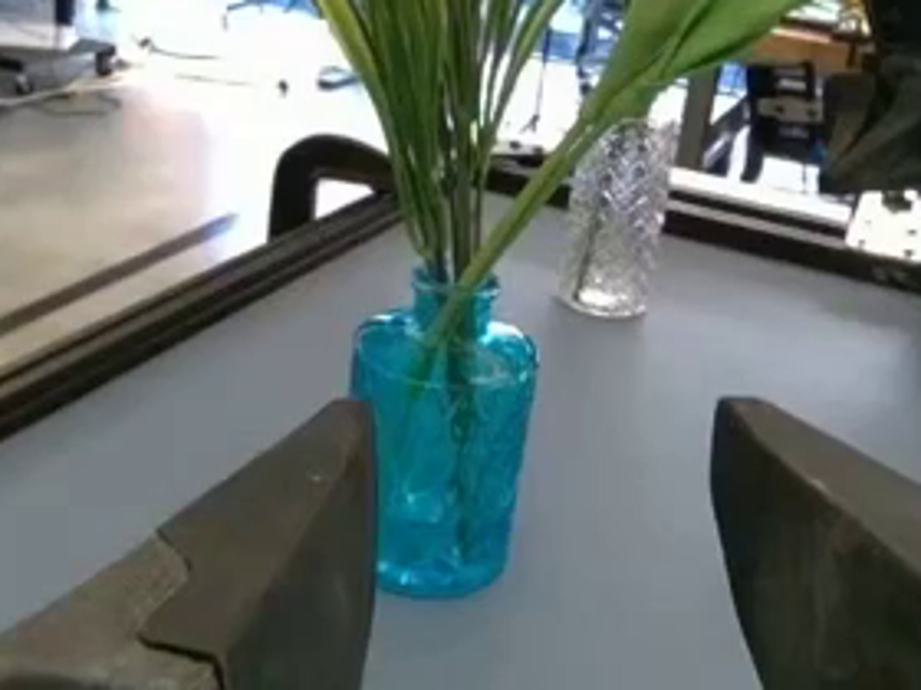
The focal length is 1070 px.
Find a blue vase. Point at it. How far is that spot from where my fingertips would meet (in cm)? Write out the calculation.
Where the fingertips would meet: at (547, 453), depth ≈ 11.0 cm
Blue vase: at (442, 386), depth ≈ 34.7 cm
Forward = object depth - fingertip depth = 34.7 - 11.0 = 23.7 cm
Right of the fingertips ≈ -1.2 cm
Down from the fingertips ≈ 2.0 cm
Distance = sqrt(forward^2 + right^2 + down^2) = sqrt(23.7^2 + (-1.2)^2 + 2.0^2) = 23.8 cm
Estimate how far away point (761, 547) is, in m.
0.092
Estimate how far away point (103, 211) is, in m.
3.029
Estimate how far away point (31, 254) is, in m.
2.704
